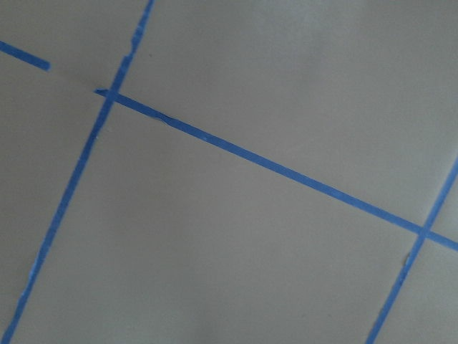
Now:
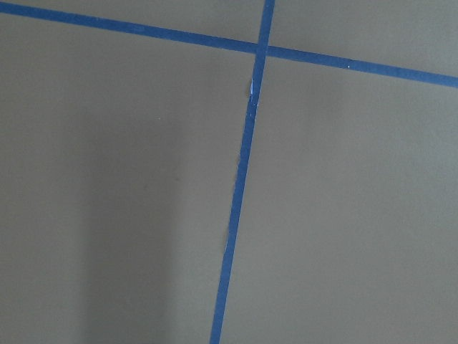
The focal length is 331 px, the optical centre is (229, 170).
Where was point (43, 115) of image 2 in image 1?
[241, 241]
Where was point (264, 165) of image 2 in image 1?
[399, 320]
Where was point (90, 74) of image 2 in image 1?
[288, 218]
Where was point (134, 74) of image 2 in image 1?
[322, 227]
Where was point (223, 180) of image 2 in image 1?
[365, 325]
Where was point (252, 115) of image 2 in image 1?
[402, 280]
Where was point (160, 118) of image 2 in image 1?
[332, 266]
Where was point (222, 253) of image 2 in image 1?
out of view
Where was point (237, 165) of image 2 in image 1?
[379, 315]
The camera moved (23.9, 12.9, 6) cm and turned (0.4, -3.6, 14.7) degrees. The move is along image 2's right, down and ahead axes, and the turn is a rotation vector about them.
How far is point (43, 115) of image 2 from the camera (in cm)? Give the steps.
In image 1: (241, 241)
Lens distortion: small
Corrected for the turn = (241, 241) rotated by (-0.4, 3.6, -14.7) degrees = (280, 236)
Parallax in x = 280 - 43 = 237 px
Pixels from centre = 280 - 229 = 51 px
Depth = (focal length × move right - pixels from centre × move ahead) / parallax = (331 × 23.9 - 51 × 6) / 237 = (7910.9 - 306) / 237 = 7604.9 / 237 = 32.1 cm
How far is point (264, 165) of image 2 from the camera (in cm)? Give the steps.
In image 1: (399, 320)
Lens distortion: small
Corrected for the turn = (399, 320) rotated by (-0.4, 3.6, -14.7) degrees = (461, 276)
Parallax in x = 461 - 264 = 197 px
Pixels from centre = 461 - 229 = 232 px
Depth = (focal length × move right - pixels from centre × move ahead) / parallax = (331 × 23.9 - 232 × 6) / 197 = (7910.9 - 1392) / 197 = 6518.9 / 197 = 33.1 cm
